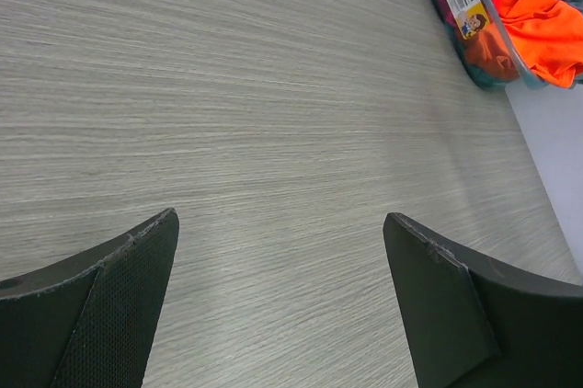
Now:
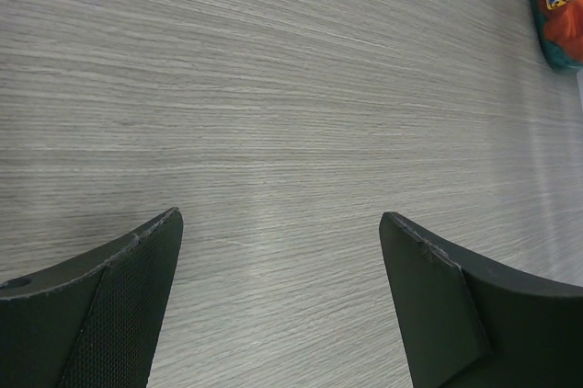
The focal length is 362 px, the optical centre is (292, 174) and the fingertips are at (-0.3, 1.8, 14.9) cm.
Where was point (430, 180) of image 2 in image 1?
[379, 195]
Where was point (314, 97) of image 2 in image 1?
[259, 134]
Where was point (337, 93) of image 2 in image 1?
[280, 129]
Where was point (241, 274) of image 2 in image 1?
[209, 294]
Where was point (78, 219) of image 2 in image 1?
[55, 258]
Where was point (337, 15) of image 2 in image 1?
[272, 65]
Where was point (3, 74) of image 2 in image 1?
out of view
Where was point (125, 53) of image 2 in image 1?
[88, 116]
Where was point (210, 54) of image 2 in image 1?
[162, 109]
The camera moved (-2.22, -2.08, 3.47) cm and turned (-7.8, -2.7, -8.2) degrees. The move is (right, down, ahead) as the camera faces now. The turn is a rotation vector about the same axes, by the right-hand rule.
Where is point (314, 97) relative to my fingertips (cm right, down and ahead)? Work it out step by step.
Match in image 1: (259, 134)
Lens distortion: small
Corrected for the turn = (259, 134) rotated by (7.8, 2.7, 8.2) degrees = (285, 80)
Parallax in x = 285 - 314 = -29 px
Pixels from centre = 285 - 292 = -7 px
Depth = (focal length × move right - pixels from centre × move ahead) / parallax = (362 × (-2.22) - (-7) × 3.47) / (-29) = (-803.64 - (-24.29)) / (-29) = -779.35 / (-29) = 26.9 cm
Right of the camera = (x - centre x) × depth / focal length = (314 - 292) × 26.9 / 362 = 1.6 cm
Down from the camera = (y - centre y) × depth / focal length = (97 - 174) × 26.9 / 362 = -5.7 cm
Offset = (right, down, depth) - fingertips = (1.6, -5.7, 26.9) - (-0.3, 1.8, 14.9) = (1.9, -7.5, 12.0) cm
Between the fingers? no
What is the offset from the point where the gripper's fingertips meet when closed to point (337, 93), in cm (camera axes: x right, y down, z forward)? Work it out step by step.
Match in image 1: (280, 129)
Lens distortion: small
Corrected for the turn = (280, 129) rotated by (7.8, 2.7, 8.2) degrees = (307, 78)
Parallax in x = 307 - 337 = -30 px
Pixels from centre = 307 - 292 = 15 px
Depth = (focal length × move right - pixels from centre × move ahead) / parallax = (362 × (-2.22) - 15 × 3.47) / (-30) = (-803.64 - 52.05) / (-30) = -855.69 / (-30) = 28.5 cm
Right of the camera = (x - centre x) × depth / focal length = (337 - 292) × 28.5 / 362 = 3.5 cm
Down from the camera = (y - centre y) × depth / focal length = (93 - 174) × 28.5 / 362 = -6.4 cm
Offset = (right, down, depth) - fingertips = (3.5, -6.4, 28.5) - (-0.3, 1.8, 14.9) = (3.8, -8.2, 13.6) cm
Between the fingers? no
